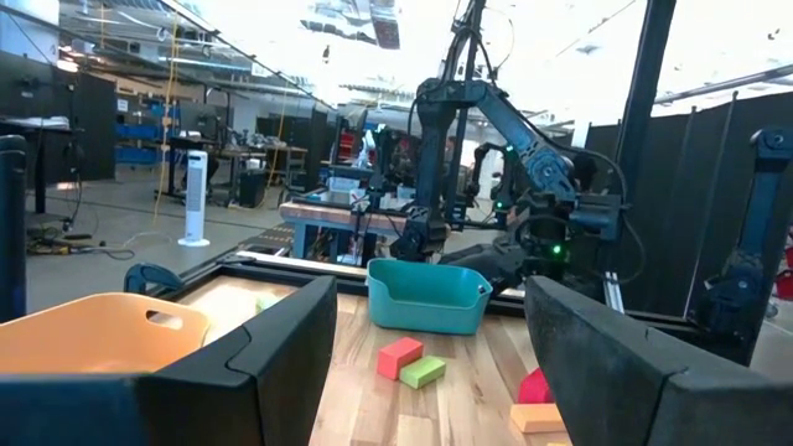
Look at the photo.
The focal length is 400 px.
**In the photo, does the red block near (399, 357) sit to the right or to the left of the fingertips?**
Left

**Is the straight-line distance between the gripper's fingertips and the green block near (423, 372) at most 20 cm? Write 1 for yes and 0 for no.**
0

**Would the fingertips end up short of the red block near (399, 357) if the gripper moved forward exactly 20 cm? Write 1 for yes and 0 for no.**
1

